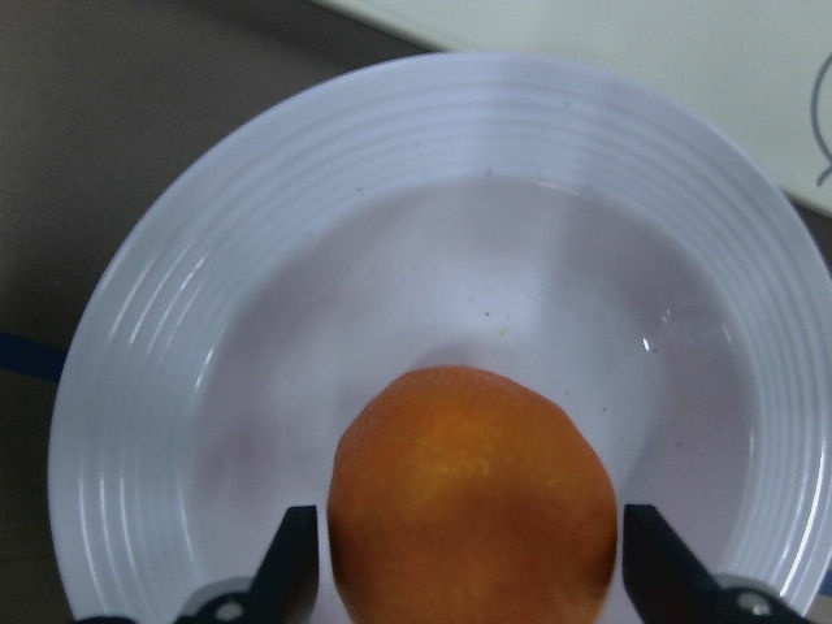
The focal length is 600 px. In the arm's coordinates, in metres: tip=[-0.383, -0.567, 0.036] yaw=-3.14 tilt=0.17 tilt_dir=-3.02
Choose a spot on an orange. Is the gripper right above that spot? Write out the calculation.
Orange: at (472, 510)
Where the gripper would land: (466, 530)
Offset right in the picture ≈ -0.007 m
Offset up in the picture ≈ 0.020 m
Picture right, in the arm's axes = (cos(yaw), sin(yaw)) = (cos(-3.14), sin(-3.14)) = (-1.000, -0.002)
Picture up, in the arm's axes = (-sin(yaw), cos(yaw)) = (0.002, -1.000)
Move = offset right * picture right + offset up * picture up = -0.007 * (-1.000, -0.002) + 0.020 * (0.002, -1.000) = (0.007, -0.020) m
Target = tip + move = (-0.383, -0.567) + (0.007, -0.020) = (-0.376, -0.587) m
Length of the move = sqrt(0.007^2 + (-0.020)^2) = 0.021 m
Lined up (within 0.02 m)? 0.021 >= 0.02, so no
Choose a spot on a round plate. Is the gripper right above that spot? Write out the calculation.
Round plate: at (524, 217)
Where the gripper would land: (466, 530)
Offset right in the picture ≈ 0.021 m
Offset up in the picture ≈ 0.083 m
Picture right, in the arm's axes = (cos(yaw), sin(yaw)) = (cos(-3.14), sin(-3.14)) = (-1.000, -0.002)
Picture up, in the arm's axes = (-sin(yaw), cos(yaw)) = (0.002, -1.000)
Move = offset right * picture right + offset up * picture up = 0.021 * (-1.000, -0.002) + 0.083 * (0.002, -1.000) = (-0.021, -0.083) m
Target = tip + move = (-0.383, -0.567) + (-0.021, -0.083) = (-0.404, -0.650) m
Length of the move = sqrt((-0.021)^2 + (-0.083)^2) = 0.086 m
Lined up (within 0.02 m)? 0.086 >= 0.02, so no
